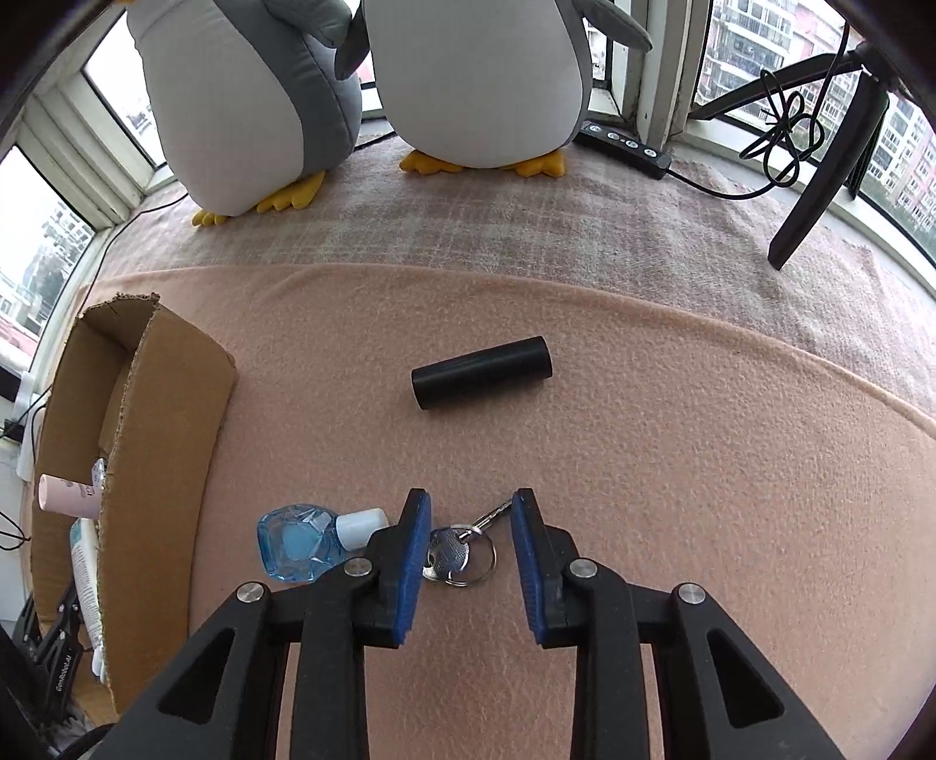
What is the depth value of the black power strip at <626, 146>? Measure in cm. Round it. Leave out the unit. 18
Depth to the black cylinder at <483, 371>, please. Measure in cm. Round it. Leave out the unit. 13
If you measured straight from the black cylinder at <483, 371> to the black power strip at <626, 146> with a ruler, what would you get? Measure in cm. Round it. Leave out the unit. 19
